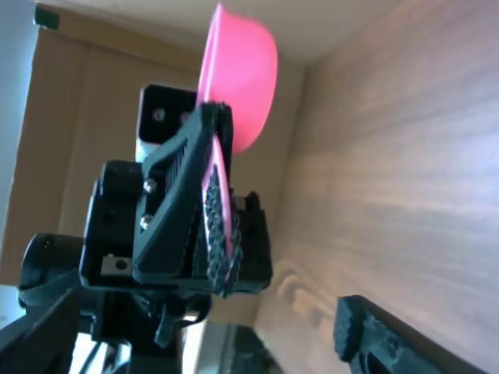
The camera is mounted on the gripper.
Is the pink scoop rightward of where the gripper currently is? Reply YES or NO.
YES
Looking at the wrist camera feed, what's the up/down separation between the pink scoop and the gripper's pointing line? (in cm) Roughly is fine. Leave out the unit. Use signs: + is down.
-6
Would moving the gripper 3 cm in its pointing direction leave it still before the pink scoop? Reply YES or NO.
YES
